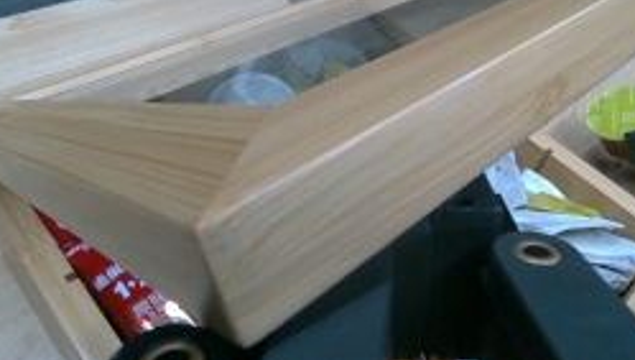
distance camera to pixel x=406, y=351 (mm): 84
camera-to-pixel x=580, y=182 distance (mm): 263
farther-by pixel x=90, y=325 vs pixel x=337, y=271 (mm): 119
